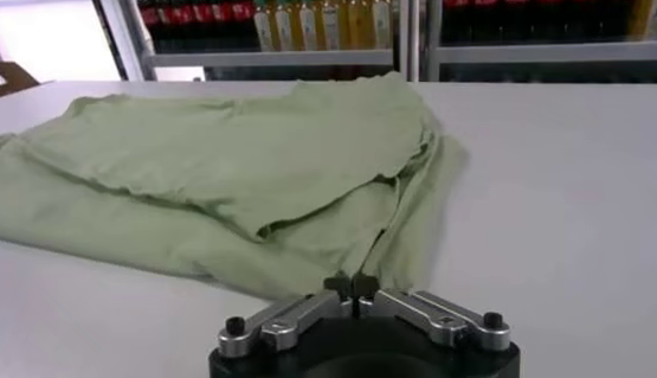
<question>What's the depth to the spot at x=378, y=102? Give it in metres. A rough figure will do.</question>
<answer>0.50 metres</answer>
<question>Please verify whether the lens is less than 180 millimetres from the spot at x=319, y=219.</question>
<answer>no</answer>
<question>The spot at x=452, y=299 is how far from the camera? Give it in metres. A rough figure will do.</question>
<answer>0.22 metres</answer>
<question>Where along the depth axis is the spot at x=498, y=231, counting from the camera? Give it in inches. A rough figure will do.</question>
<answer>10 inches</answer>
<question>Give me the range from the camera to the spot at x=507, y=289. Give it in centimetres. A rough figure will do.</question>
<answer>22 centimetres</answer>
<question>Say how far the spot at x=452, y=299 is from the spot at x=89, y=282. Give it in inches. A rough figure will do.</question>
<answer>10 inches</answer>
